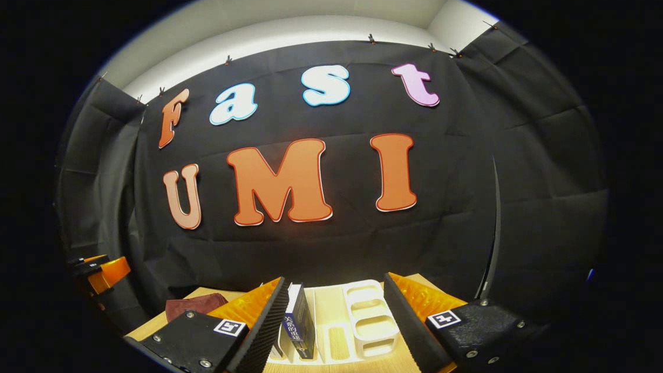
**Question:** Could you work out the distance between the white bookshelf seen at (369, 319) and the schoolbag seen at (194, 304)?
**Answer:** 24.3 in.

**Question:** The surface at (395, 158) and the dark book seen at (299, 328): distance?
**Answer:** 27.1 in.

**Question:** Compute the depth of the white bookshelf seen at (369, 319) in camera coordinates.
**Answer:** 13.5 in.

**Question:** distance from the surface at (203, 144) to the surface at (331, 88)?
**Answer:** 23.4 in.

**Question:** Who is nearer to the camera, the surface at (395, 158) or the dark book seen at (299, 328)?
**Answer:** The dark book seen at (299, 328).

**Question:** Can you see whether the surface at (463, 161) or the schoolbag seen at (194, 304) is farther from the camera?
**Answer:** The surface at (463, 161).

